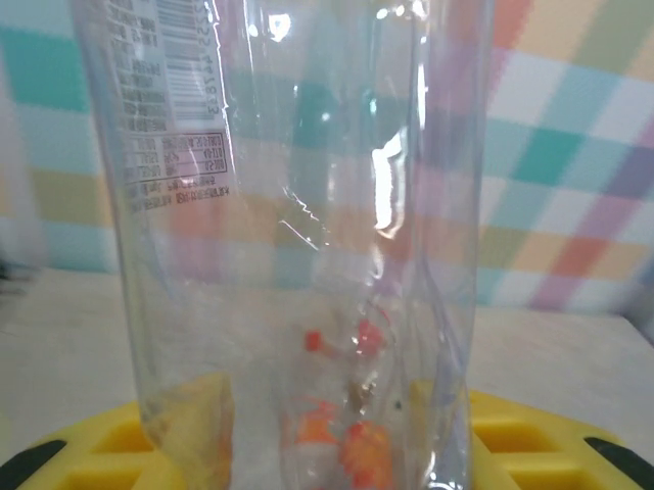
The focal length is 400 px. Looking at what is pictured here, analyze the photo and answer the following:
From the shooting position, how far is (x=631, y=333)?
0.80 metres

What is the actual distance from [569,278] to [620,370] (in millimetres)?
179

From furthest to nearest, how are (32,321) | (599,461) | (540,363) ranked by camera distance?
(540,363), (32,321), (599,461)

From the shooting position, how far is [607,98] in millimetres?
570

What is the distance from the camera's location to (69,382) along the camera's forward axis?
482mm

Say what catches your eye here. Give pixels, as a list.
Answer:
- clear plastic bottle (307,204)

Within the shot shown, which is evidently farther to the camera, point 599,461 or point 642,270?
point 642,270

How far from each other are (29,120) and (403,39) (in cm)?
47.8

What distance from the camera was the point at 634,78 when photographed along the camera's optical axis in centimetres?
55.6

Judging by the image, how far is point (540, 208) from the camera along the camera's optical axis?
0.67 meters

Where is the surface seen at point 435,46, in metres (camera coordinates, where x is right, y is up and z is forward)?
(0.099, 0.173, 0.345)

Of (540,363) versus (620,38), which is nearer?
(620,38)

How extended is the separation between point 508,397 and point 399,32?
534 millimetres

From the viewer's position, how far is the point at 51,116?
1.672 ft

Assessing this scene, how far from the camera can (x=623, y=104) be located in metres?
0.58

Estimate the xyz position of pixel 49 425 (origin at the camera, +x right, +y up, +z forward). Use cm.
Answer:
(-30.0, -19.8, 43.8)

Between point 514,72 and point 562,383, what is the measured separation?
0.49 meters

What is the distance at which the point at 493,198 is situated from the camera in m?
0.65
